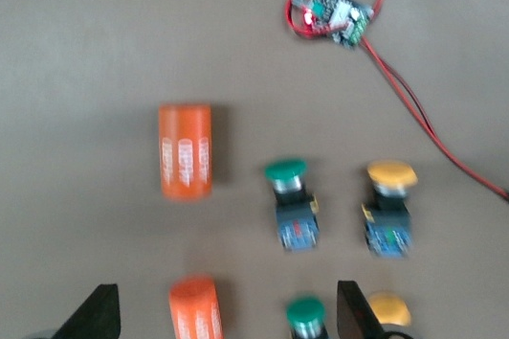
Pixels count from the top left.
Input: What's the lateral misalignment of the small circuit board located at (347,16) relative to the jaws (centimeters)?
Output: 8.6 cm right.
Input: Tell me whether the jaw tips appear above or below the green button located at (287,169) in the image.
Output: Below.
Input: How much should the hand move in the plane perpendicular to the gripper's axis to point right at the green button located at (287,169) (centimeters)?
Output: 3.9 cm right, then 3.2 cm up.
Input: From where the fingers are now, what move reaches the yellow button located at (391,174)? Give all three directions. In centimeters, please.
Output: 12.8 cm right, then 2.8 cm up, then 15.5 cm forward.
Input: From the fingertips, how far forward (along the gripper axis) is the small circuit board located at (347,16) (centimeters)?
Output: 15.0 cm.
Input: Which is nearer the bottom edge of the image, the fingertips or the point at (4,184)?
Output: The fingertips.
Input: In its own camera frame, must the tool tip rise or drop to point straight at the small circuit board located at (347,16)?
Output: Up.
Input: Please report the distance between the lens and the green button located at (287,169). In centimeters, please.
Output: 32.2 cm.
